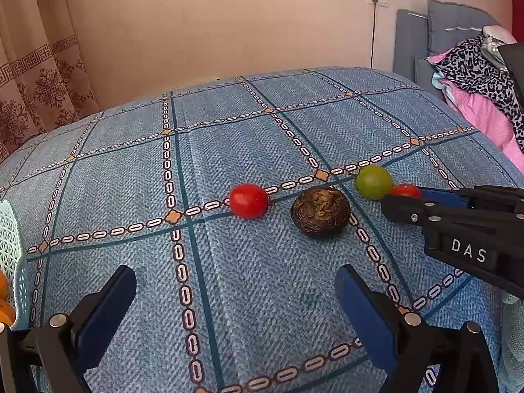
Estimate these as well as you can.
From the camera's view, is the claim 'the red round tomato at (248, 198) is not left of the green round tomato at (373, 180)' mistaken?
Yes.

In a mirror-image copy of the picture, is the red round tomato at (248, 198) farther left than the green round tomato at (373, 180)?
No.

